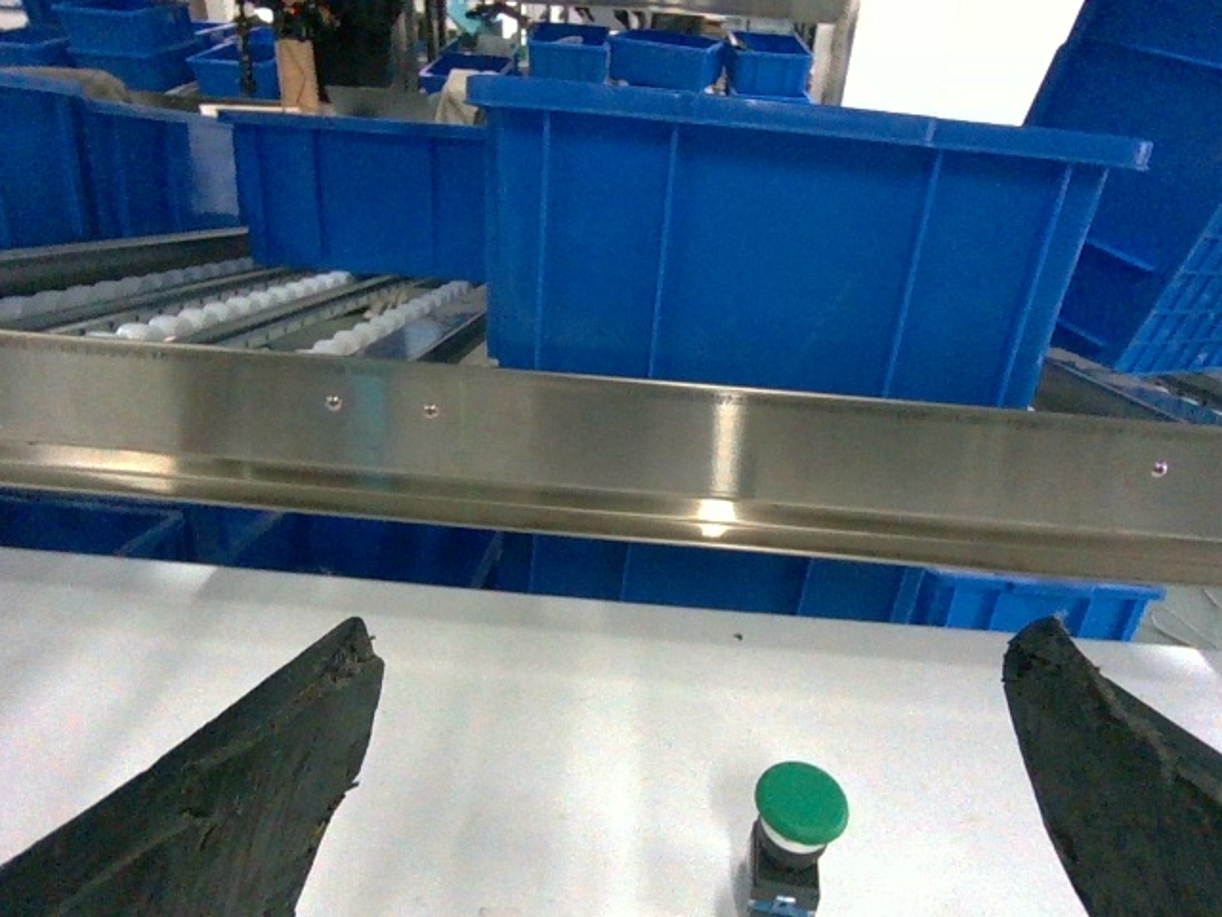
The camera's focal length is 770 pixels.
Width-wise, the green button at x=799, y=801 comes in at 1.4 in.
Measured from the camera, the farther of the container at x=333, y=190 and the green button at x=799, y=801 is the container.
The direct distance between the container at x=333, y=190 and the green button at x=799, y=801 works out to 32.8 in.
